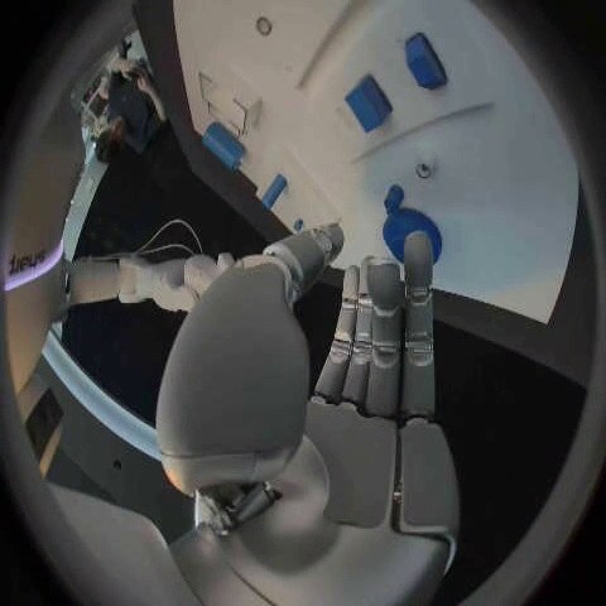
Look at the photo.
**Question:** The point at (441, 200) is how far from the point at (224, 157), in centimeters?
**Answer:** Around 26.1 centimeters, point to point.

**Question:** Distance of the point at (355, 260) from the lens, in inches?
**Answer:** Its depth is about 10.4 inches.

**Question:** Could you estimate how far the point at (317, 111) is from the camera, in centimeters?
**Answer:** Somewhere near 10.1 centimeters.

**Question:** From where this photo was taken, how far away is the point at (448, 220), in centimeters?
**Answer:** It's roughly 10.2 centimeters from the lens.

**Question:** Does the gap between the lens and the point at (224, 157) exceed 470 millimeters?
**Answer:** No

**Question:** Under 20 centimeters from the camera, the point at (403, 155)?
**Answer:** Yes

